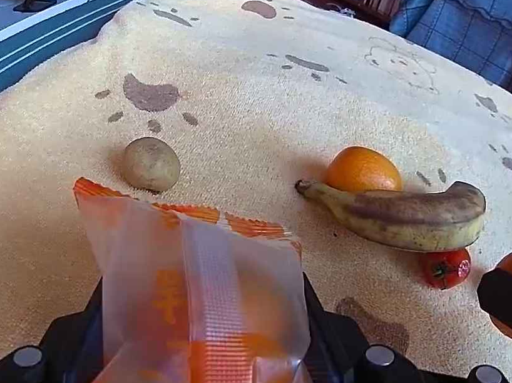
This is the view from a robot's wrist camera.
Question: does moving the tomato located at (447, 267) to the translucent orange-printed packet mean bringing it closer to the camera or farther from the camera?
1) closer
2) farther
Answer: 1

Question: What is the camera-frame offset (left/right, up/down, forward/back) of the spotted banana located at (402, 213) relative to the translucent orange-printed packet located at (198, 333)?
1) left 8.7 cm; up 1.8 cm; forward 7.6 cm
2) right 8.7 cm; up 1.8 cm; forward 7.6 cm
Answer: 2

Question: Camera stays still; the orange located at (365, 169) moves. Right or left to be horizontally centred?
1) right
2) left
Answer: 2

Question: Toward the small brownish fruit located at (151, 163): must the spotted banana shift left or right in the frame?
1) right
2) left
Answer: 2

Question: right or left: where does the tomato located at (447, 267) have to go to get to the yellow paw-print towel located at (239, 70)?
1) left
2) right
Answer: 1

Question: Would you say the small brownish fruit located at (151, 163) is narrower than 5 cm?
1) Yes
2) No
Answer: 1

Question: Picture-wise, does getting the small brownish fruit located at (151, 163) to the tomato located at (447, 267) require moving it down or up?
1) down
2) up
Answer: 1

